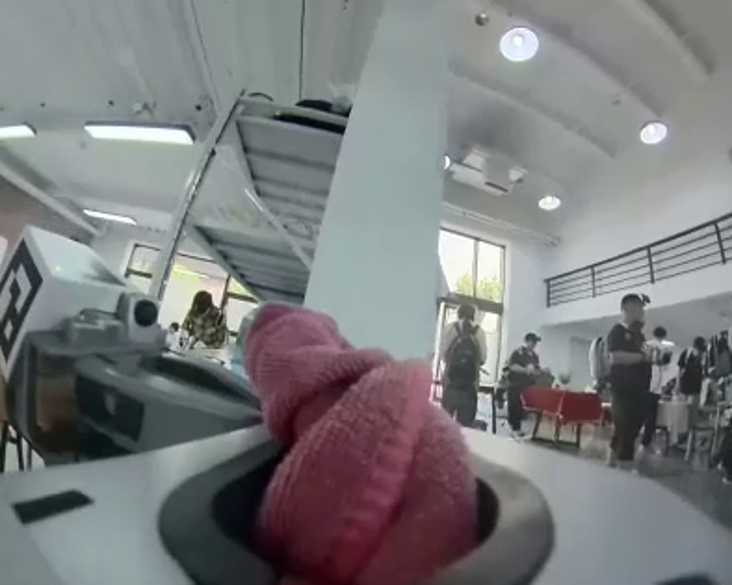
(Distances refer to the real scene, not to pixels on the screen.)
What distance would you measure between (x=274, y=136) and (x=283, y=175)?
0.251 meters

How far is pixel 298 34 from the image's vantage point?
1.318 metres

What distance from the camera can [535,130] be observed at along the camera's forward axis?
4.874 metres

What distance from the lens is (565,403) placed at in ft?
9.390

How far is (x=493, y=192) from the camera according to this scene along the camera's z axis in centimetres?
660.4

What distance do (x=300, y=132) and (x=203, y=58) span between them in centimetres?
153.7

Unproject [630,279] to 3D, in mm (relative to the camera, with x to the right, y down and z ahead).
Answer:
(5700, -242, 4689)

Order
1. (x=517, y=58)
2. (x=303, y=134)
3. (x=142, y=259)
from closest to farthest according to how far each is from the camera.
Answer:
(x=303, y=134), (x=517, y=58), (x=142, y=259)

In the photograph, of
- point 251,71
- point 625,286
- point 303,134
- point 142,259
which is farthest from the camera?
point 142,259

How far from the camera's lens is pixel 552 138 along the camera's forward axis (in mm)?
4909

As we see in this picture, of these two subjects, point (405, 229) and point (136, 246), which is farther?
point (136, 246)

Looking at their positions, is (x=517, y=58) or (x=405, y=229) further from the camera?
(x=517, y=58)

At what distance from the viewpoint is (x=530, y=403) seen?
3.353m

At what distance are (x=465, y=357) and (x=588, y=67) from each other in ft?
17.556

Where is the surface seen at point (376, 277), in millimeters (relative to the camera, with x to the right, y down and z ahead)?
(21, -31, 591)

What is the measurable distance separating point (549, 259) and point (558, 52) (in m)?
5.433

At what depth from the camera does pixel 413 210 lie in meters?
0.627

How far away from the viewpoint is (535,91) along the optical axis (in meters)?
4.059

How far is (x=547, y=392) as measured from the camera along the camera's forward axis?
3149mm

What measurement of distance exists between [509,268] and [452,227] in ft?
6.538

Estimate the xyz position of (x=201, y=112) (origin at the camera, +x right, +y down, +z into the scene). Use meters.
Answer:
(-1.459, -1.576, 2.015)

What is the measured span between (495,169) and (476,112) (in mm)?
1490

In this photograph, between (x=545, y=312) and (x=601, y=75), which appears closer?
(x=601, y=75)
